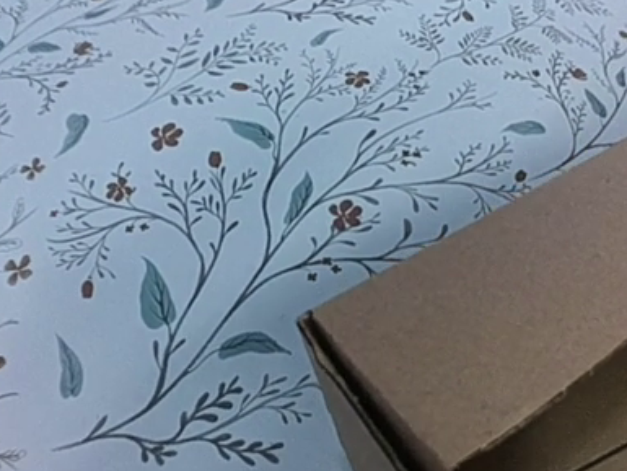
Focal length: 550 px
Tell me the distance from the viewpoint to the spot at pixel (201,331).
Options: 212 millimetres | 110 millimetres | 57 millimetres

212 millimetres

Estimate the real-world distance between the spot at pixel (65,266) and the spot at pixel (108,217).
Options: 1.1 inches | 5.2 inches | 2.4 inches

1.1 inches

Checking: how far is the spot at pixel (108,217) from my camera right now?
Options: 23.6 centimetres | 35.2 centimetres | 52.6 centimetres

23.6 centimetres

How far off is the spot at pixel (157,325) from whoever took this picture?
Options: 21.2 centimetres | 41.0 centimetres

21.2 centimetres

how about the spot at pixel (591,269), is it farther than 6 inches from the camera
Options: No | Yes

No

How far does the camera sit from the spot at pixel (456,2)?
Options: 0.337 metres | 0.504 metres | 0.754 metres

0.337 metres

